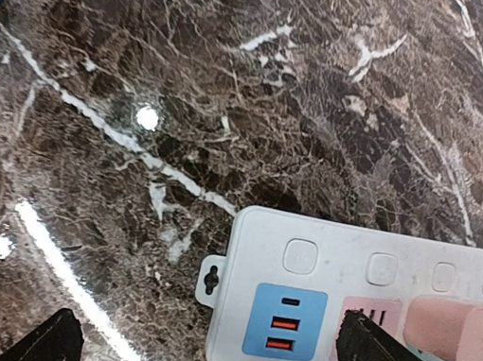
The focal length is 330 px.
Input: TCP to the pink adapter at (x=459, y=320), side/vertical/depth components (millimeters)? Use a full sentence.
Output: To bring the fingertips to the pink adapter at (x=459, y=320), the gripper must move 100 millimetres right, 8 millimetres down and 4 millimetres back.
Input: Fingertips: closer than 100 millimetres to the power strip at (x=285, y=284)? True or false?
Output: true
